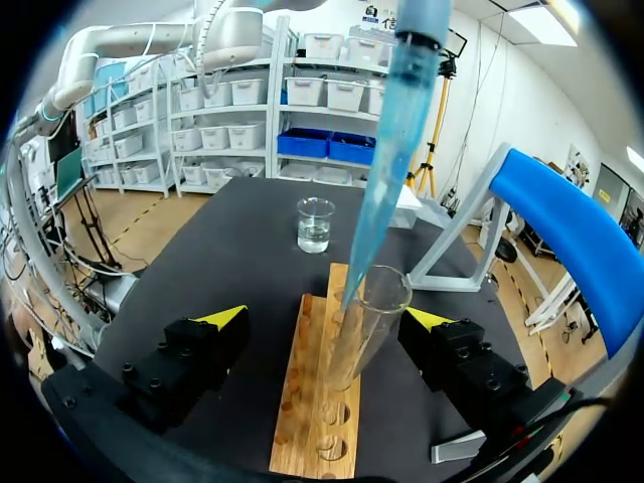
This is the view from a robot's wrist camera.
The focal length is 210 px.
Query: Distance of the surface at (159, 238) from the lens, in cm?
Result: 144.2
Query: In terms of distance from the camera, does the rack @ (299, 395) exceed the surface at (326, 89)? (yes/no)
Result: no
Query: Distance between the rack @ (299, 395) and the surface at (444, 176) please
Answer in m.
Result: 2.596
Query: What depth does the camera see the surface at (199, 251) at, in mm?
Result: 354
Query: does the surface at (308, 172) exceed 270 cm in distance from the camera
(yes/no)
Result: no
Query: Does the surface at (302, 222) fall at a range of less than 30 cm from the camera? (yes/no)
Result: no
